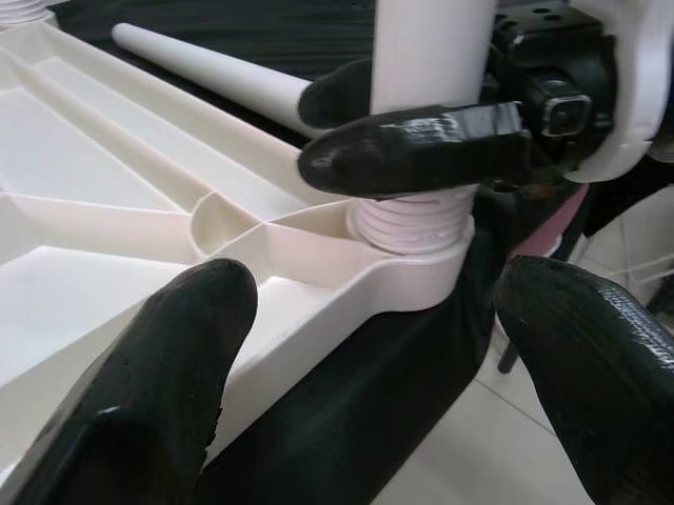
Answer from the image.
In this image, the depth of the surface at [550, 370] is roughly 7.9 cm.
distance from the surface at [610, 64] to the surface at [550, 370] is roughly 9.0 cm
The camera's distance to the surface at [182, 290] comes out to 7.7 cm.
The surface at [610, 64] and the surface at [142, 106] differ in depth, and the closer of them is the surface at [610, 64].
The distance from the camera to the surface at [182, 331] is 6.7 cm.
As for the surface at [172, 297] and the surface at [438, 222], the farther away is the surface at [438, 222].
